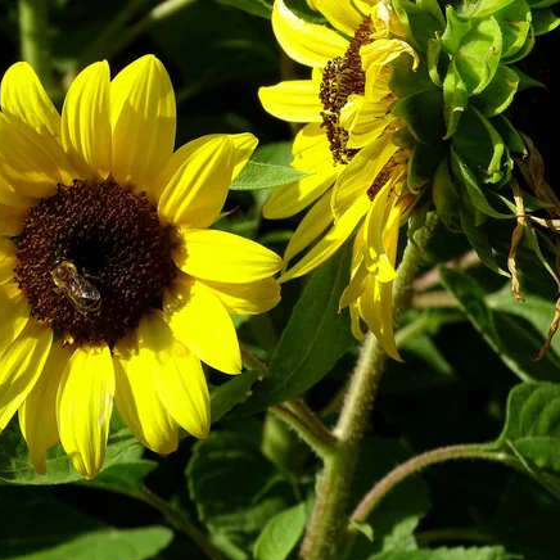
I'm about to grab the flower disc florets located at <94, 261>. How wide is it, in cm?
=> 4.0 centimeters
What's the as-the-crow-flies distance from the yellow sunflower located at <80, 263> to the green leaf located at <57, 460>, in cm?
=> 4.9 centimeters
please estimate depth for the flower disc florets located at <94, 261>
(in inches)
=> 17.8 inches
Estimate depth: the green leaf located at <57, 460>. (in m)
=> 0.445 meters
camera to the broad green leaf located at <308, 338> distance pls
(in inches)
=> 17.7 inches
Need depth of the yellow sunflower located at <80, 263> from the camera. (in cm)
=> 45.3 centimeters
